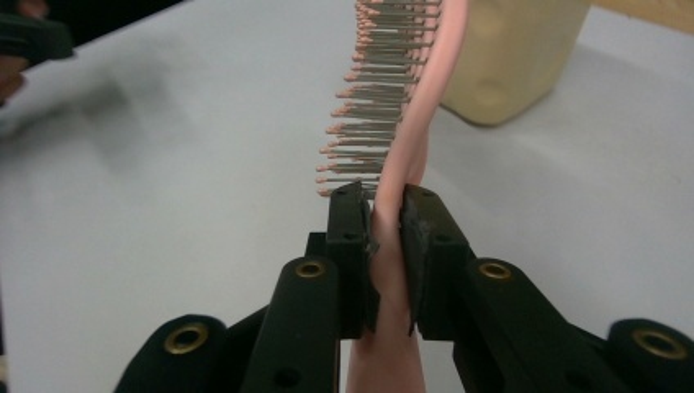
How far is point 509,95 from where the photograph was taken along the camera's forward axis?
221 mm

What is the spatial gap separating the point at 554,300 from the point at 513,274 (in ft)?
0.438

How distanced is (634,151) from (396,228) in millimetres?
212

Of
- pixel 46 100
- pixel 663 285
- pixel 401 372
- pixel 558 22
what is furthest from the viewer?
pixel 46 100

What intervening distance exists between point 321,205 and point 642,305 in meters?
0.175

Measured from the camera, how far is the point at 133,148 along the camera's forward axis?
0.293 meters

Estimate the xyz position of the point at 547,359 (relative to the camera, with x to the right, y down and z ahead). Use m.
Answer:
(0.027, 0.022, 0.048)

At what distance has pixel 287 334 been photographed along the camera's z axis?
2.12 inches

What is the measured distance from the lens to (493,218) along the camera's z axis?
207 millimetres

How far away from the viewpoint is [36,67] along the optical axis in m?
0.403

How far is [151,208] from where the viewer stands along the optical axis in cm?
25.1

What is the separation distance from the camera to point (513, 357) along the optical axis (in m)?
0.050

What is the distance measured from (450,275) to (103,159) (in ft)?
1.027

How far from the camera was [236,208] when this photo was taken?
23.9cm

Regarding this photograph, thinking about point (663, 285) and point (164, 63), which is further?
point (164, 63)

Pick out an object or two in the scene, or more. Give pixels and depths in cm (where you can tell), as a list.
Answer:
- pink handle (393, 246): 8.9 cm
- cup (511, 56): 19.8 cm
- bristles (360, 123)

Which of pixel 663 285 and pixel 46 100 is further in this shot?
pixel 46 100

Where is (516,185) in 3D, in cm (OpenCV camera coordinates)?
(10.4, -0.6, 21.8)
